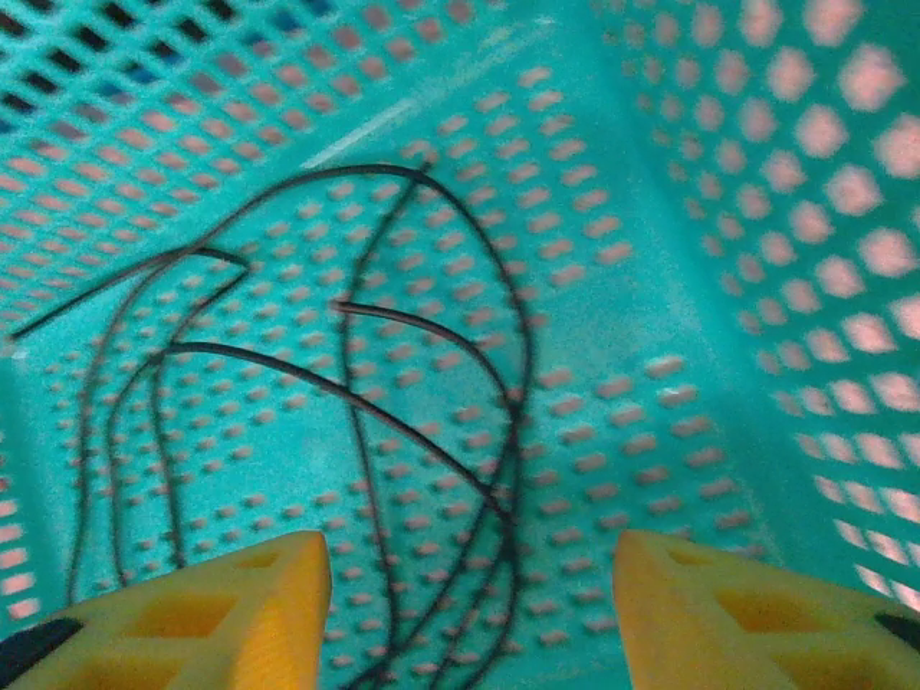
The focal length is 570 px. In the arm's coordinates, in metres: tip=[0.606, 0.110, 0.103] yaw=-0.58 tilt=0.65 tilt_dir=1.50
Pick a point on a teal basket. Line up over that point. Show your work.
Teal basket: at (687, 176)
Going straight down, the gripper lands at: (563, 491)
Offset right in the picture ≈ 0.039 m
Offset up in the picture ≈ 0.082 m
Picture right, in the arm's axes = (cos(yaw), sin(yaw)) = (cos(-0.58), sin(-0.58)) = (0.836, -0.548)
Picture up, in the arm's axes = (-sin(yaw), cos(yaw)) = (0.548, 0.836)
Move = offset right * picture right + offset up * picture up = 0.039 * (0.836, -0.548) + 0.082 * (0.548, 0.836) = (0.078, 0.047) m
New position = tip + move = (0.606, 0.110) + (0.078, 0.047) = (0.684, 0.157) m
Distance to move = sqrt(0.078^2 + 0.047^2) = 0.091 m
Lined up before moving (within 0.02 m)? 0.091 >= 0.02, so no
